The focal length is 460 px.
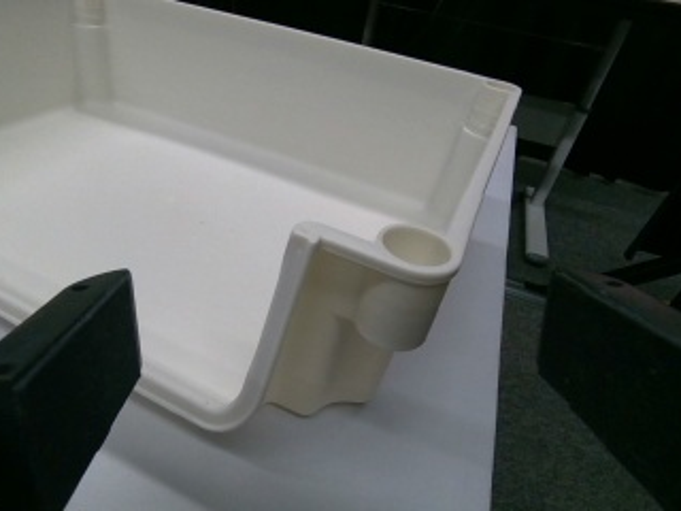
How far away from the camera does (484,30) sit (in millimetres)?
1851

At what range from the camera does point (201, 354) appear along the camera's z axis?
6.75 inches

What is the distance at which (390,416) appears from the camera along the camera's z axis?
166 millimetres

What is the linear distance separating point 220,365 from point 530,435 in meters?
1.05

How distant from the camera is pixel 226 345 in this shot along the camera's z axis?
177mm

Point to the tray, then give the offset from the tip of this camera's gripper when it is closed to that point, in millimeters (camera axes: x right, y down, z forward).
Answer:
[381,309], offset (11, 6, -7)

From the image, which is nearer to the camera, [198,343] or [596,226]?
[198,343]

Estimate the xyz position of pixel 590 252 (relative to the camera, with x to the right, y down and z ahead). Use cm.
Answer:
(90.7, -1.2, 177.0)

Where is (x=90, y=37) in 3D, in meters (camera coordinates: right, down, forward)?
(-0.176, -0.154, 0.309)

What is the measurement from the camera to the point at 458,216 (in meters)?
0.12

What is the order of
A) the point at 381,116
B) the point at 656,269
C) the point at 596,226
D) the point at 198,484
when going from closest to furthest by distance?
the point at 198,484, the point at 381,116, the point at 656,269, the point at 596,226

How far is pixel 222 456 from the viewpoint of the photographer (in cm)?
14.1

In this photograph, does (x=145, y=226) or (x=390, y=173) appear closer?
(x=145, y=226)

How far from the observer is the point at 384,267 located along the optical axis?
0.10 metres

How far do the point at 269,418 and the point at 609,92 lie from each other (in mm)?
2381

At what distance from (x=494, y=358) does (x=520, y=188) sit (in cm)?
203.1

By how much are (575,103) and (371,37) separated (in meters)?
0.82

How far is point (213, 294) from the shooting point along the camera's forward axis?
0.649 feet
